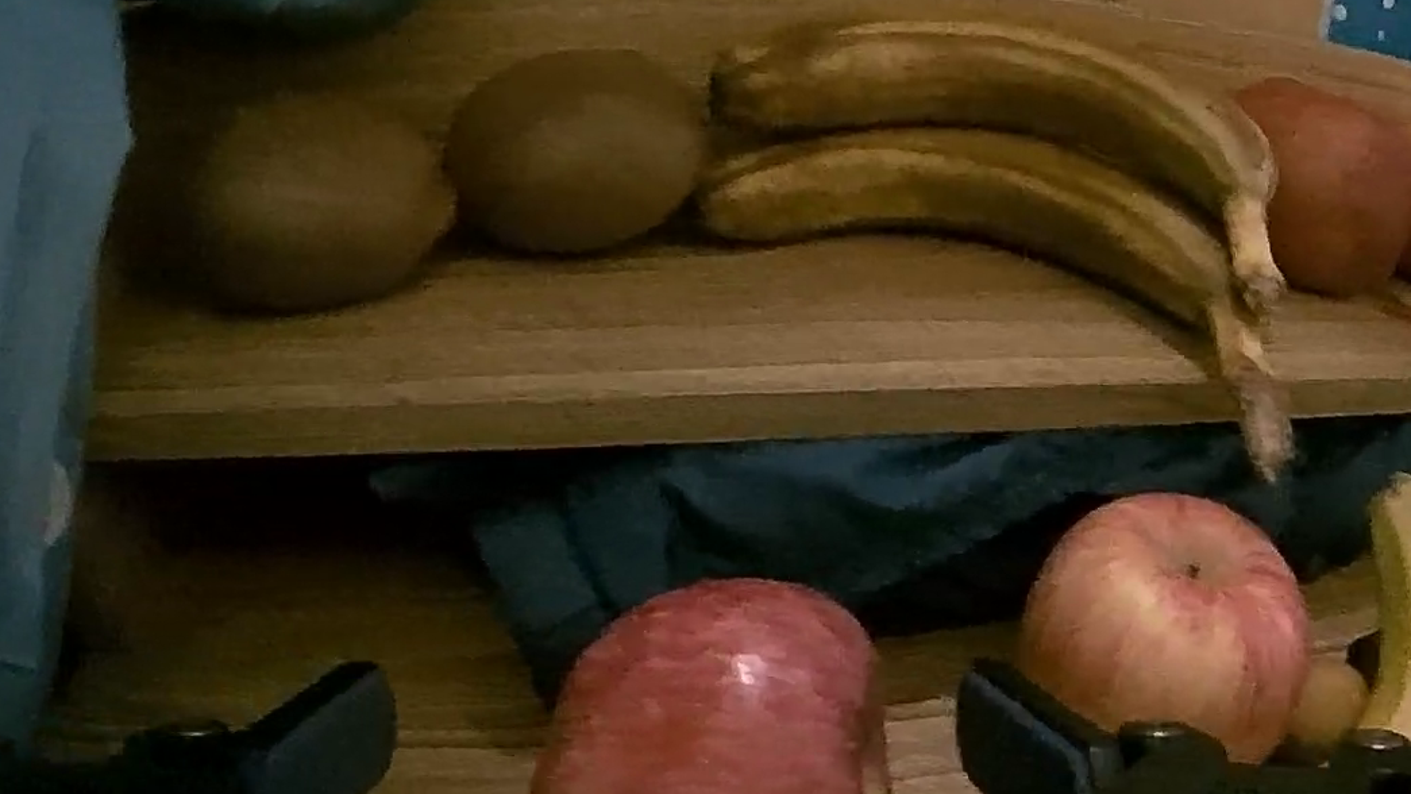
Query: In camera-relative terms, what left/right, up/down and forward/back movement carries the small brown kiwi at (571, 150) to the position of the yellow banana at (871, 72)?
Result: 7.2cm right, then 2.3cm up, then 0.8cm forward.
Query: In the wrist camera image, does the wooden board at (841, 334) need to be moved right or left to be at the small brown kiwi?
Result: Left.
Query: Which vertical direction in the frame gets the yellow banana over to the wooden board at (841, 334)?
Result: Down.
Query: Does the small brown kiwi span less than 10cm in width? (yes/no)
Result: Yes.
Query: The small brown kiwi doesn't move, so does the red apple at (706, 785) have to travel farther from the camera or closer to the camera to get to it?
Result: Farther.
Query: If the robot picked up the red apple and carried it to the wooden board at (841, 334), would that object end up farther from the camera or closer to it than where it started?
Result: Farther.
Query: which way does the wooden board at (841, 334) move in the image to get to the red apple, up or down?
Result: Down.
